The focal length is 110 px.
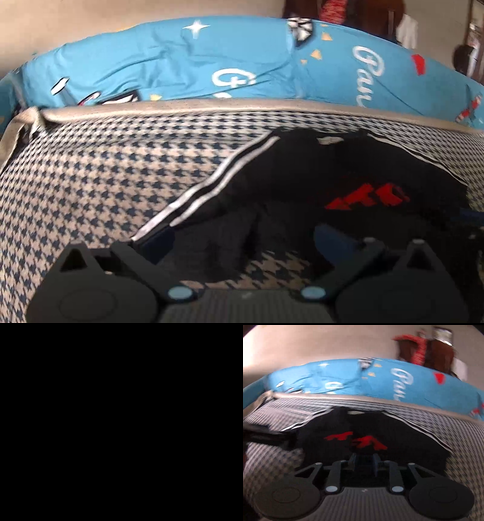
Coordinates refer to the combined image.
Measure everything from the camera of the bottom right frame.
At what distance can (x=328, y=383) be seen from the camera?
470 millimetres

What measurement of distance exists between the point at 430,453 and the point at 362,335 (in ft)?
4.356

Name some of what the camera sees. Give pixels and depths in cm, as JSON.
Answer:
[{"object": "red logo", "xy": [357, 440], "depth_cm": 27.2}]

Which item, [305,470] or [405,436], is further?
[405,436]

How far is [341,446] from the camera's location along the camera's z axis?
24.3 centimetres

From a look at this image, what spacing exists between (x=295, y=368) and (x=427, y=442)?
2.339ft

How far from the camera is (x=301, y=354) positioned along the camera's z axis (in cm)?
71.2

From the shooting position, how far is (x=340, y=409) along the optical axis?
0.358m

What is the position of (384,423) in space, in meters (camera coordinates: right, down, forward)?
(0.057, -0.015, 0.320)

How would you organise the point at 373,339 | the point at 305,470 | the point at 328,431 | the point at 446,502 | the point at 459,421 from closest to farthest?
the point at 446,502
the point at 305,470
the point at 328,431
the point at 459,421
the point at 373,339

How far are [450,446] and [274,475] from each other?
48.4 cm

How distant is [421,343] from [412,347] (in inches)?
7.08

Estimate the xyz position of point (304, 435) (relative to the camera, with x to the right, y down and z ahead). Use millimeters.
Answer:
(-170, 16, 288)

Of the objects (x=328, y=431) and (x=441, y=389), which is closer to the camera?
(x=328, y=431)

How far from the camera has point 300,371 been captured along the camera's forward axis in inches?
18.67

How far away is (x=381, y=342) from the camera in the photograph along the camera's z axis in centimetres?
110.8

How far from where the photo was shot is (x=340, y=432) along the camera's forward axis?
0.280m

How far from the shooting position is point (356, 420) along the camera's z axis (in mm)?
325
